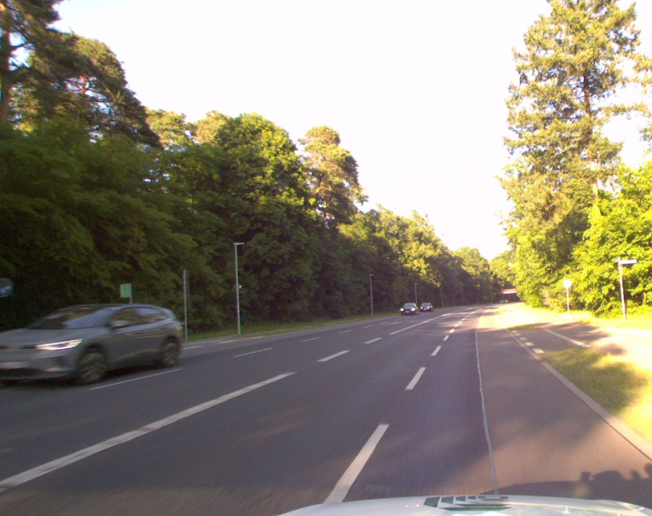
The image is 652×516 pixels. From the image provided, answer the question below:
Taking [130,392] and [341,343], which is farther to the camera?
[341,343]

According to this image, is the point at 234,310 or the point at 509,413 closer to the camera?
the point at 509,413

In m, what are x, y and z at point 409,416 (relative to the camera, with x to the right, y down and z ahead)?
(1.12, 2.09, 6.78)

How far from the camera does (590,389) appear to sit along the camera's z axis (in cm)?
786

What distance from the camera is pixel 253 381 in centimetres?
1101

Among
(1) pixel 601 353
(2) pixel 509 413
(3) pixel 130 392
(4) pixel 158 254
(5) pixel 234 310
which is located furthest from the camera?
(5) pixel 234 310

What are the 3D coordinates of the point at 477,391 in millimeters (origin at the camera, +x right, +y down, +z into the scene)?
(2506, 2193, 8185)

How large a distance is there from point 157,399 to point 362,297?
2549 inches

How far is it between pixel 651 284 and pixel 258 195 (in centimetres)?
2672

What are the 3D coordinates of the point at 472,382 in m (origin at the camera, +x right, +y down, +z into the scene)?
(2.72, 2.29, 9.21)

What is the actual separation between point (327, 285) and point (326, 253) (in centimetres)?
848

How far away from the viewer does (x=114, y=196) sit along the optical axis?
28.3 meters

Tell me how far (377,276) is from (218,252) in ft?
127

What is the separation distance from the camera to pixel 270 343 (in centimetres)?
2191

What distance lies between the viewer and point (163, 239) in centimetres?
3099

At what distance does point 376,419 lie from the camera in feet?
22.0

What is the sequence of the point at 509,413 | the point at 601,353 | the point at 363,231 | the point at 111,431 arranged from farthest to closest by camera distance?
the point at 363,231
the point at 601,353
the point at 111,431
the point at 509,413

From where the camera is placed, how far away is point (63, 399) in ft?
32.1

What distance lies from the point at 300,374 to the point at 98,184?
76.6ft

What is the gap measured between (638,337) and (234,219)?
28936 millimetres

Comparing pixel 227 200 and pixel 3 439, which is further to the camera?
pixel 227 200

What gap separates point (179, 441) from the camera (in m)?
6.36

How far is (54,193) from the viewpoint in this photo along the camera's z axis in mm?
27572
